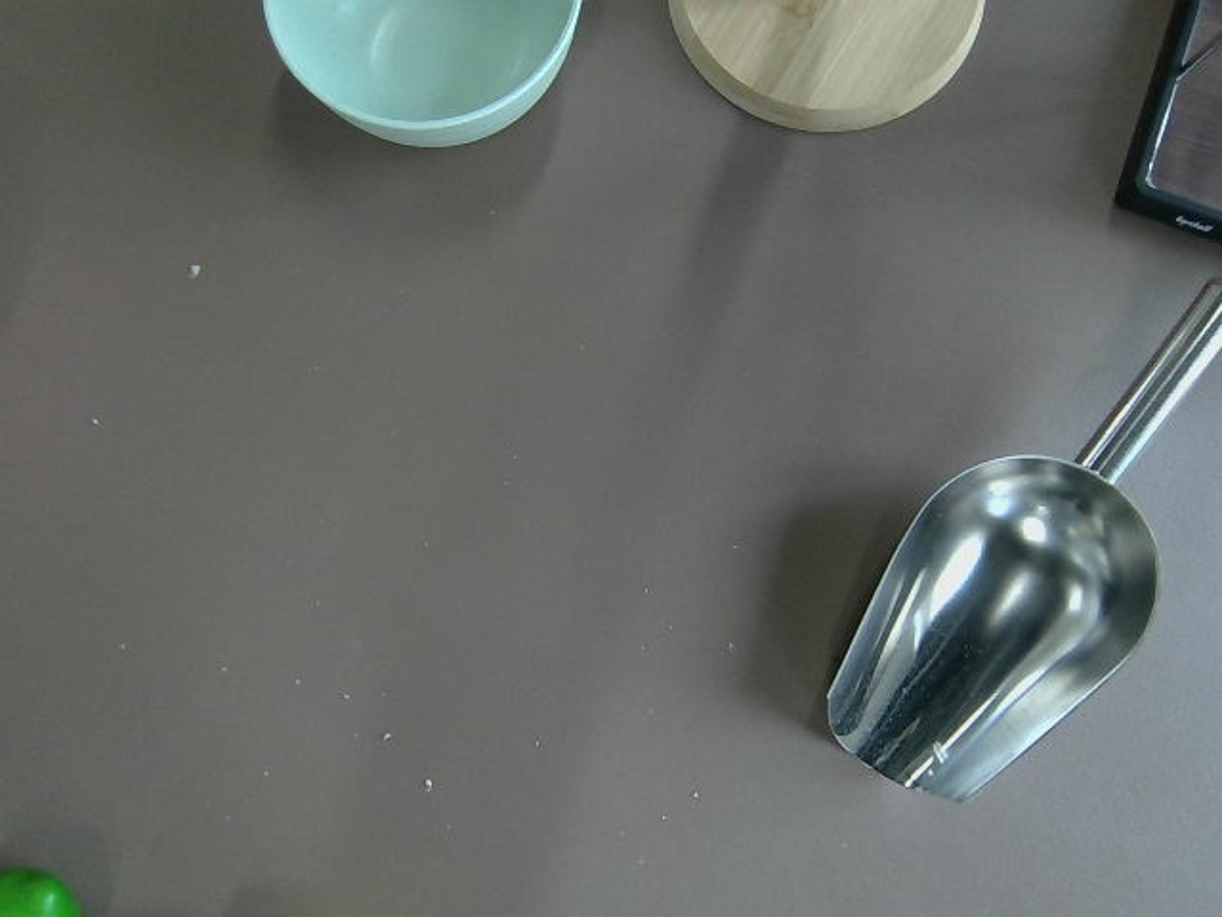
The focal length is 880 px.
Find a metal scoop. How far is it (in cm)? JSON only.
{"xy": [1012, 600], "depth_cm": 36.8}
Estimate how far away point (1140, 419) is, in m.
0.349
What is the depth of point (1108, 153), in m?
0.413
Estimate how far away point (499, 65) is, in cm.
41.2
